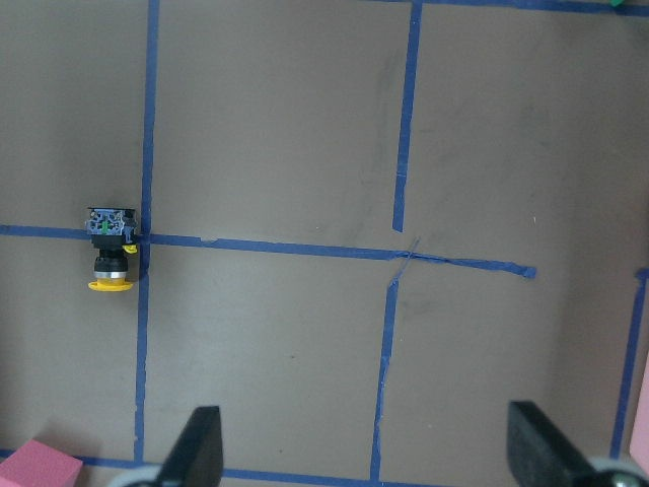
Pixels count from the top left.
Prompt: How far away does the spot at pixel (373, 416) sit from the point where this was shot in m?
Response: 0.469 m

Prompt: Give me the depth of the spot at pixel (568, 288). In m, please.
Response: 0.450 m

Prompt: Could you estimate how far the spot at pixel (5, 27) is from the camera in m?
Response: 0.446 m

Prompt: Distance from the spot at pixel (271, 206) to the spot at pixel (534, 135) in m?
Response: 0.256 m

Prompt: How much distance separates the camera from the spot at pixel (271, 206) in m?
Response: 0.453 m

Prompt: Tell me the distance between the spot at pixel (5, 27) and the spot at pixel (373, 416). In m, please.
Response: 0.518 m

